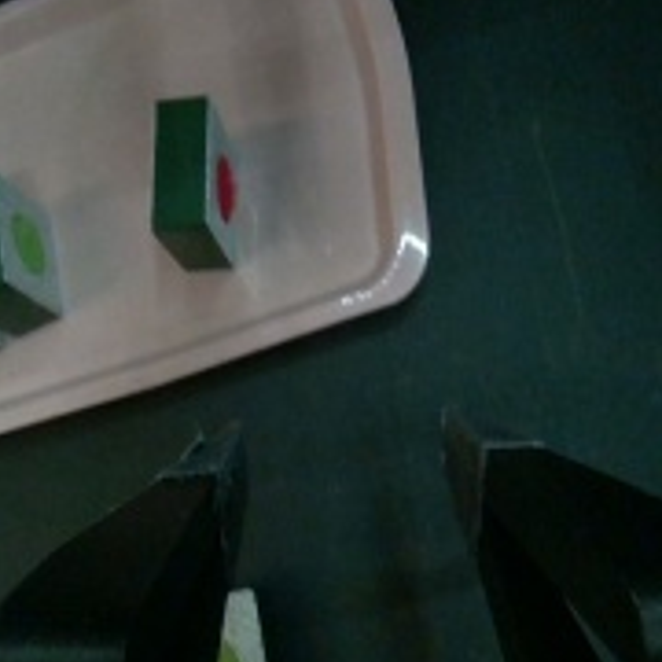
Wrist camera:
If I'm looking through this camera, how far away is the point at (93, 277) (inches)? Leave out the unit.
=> 10.1
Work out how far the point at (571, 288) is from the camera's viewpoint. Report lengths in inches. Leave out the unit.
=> 8.9
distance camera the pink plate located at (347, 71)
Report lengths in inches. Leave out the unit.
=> 10.2
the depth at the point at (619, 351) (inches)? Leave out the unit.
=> 8.6
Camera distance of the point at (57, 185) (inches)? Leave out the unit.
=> 10.6
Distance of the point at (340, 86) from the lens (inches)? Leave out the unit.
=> 10.1
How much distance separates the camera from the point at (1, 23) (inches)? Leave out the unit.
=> 11.3
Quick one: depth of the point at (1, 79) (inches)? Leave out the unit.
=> 11.3
